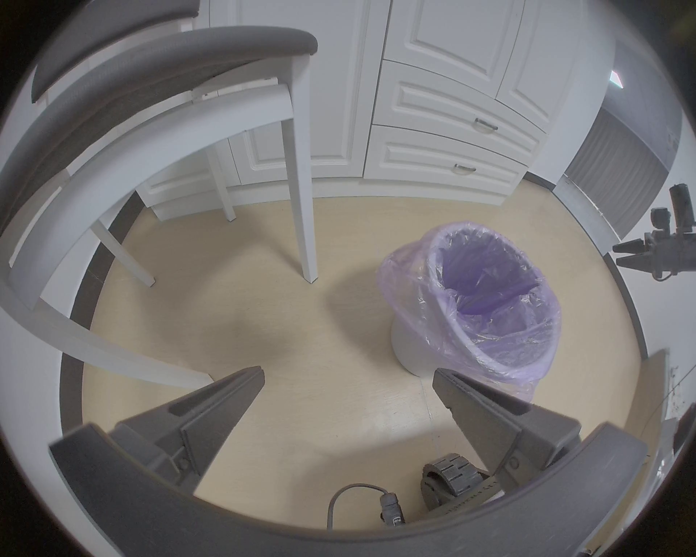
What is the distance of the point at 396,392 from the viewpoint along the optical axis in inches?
13.25

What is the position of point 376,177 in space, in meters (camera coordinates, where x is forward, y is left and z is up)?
(0.598, -0.102, 0.348)

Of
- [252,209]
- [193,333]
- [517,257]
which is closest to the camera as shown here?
[517,257]

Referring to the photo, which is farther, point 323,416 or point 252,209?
point 252,209

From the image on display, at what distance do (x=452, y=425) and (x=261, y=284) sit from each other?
1.776 feet

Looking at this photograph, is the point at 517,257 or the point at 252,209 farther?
the point at 252,209

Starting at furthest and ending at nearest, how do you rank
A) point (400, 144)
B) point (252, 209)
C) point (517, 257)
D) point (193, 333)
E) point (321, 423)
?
point (252, 209)
point (400, 144)
point (193, 333)
point (321, 423)
point (517, 257)

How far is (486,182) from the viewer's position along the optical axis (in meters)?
0.65

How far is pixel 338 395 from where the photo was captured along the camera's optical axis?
32.7cm

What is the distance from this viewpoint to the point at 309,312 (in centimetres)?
41.4

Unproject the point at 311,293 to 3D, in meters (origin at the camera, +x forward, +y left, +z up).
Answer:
(0.440, 0.084, -0.035)

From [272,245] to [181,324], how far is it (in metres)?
0.32

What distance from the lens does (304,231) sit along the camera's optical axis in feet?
1.00

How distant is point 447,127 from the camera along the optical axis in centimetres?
44.9

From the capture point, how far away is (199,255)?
468mm

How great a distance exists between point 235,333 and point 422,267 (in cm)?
39.5

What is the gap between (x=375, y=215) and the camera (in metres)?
0.62

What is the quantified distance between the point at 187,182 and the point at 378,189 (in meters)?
0.66

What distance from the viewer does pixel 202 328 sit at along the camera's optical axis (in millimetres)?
363

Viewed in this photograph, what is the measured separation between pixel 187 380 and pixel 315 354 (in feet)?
0.81

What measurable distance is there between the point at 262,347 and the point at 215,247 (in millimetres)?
347

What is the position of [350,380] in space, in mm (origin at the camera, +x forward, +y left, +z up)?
(345, -6, -201)

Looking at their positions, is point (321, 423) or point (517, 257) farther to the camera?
point (321, 423)
